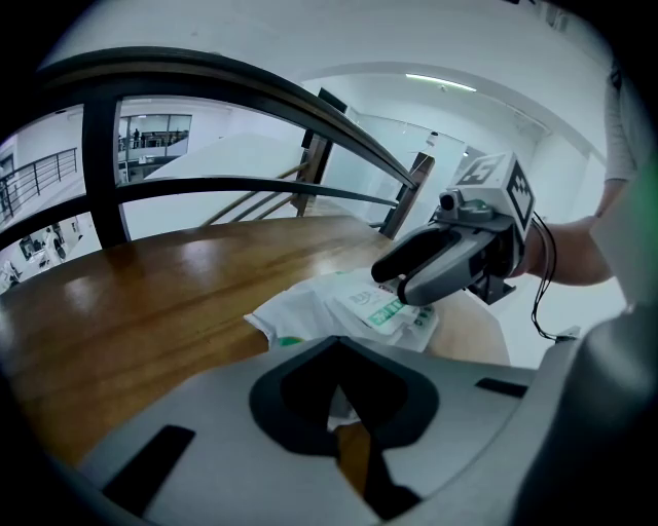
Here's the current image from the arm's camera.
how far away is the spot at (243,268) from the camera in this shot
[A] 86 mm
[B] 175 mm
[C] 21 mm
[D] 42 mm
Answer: [B] 175 mm
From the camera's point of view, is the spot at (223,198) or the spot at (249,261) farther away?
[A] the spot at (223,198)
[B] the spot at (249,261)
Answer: [A] the spot at (223,198)
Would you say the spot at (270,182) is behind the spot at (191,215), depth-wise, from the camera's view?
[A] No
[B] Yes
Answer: [A] No
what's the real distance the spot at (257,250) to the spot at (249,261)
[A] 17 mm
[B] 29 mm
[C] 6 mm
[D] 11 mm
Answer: [B] 29 mm
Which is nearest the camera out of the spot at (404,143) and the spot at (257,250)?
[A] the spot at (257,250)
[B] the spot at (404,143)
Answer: [A] the spot at (257,250)
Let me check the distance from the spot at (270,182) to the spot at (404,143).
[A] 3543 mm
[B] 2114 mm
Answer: [A] 3543 mm
